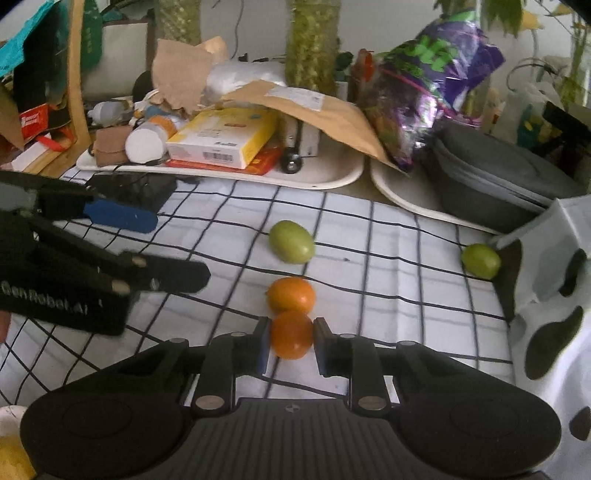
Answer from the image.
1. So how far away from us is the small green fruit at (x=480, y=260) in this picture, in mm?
That's 199mm.
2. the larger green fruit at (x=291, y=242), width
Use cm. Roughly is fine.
Roughly 4cm.
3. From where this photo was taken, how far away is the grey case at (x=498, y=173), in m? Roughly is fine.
It's about 0.19m away.
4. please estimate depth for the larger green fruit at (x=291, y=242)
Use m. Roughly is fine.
About 0.20m from the camera.
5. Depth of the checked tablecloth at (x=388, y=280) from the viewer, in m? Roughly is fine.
I'd say 0.21m.
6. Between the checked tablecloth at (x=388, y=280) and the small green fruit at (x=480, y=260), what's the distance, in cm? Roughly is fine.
Straight line: 9cm.
